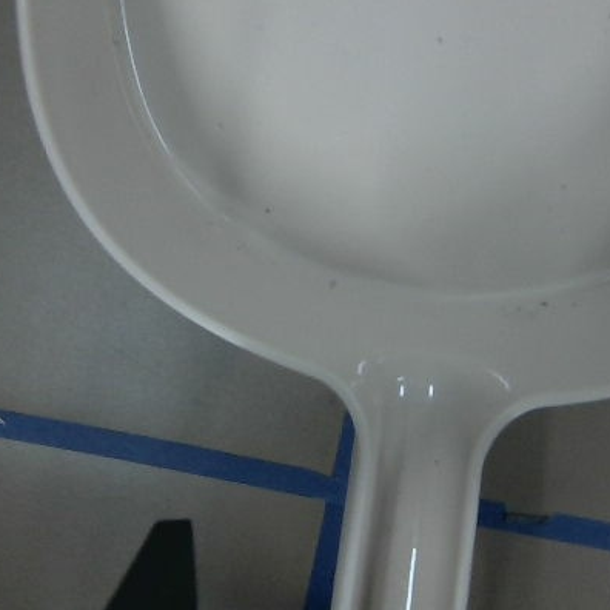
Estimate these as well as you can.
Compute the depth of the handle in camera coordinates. 17.0 cm
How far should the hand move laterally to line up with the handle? Right: 0.6 cm
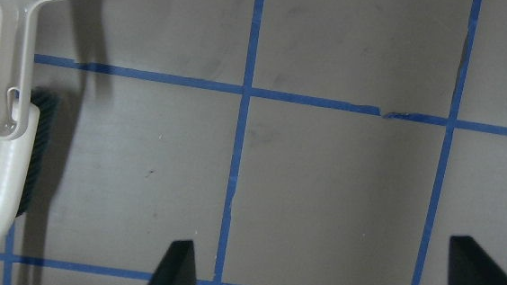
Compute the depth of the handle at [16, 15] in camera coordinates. 37.9 cm
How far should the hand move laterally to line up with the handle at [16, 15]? Left: 26.3 cm
